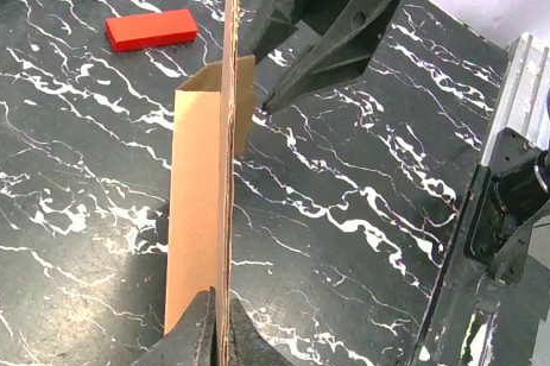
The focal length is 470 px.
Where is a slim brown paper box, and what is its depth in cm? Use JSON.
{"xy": [195, 181], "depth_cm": 26.8}
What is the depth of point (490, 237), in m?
0.500
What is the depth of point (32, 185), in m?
0.377
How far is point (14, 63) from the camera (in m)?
0.409
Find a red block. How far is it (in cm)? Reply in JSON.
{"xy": [145, 30], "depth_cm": 44.6}
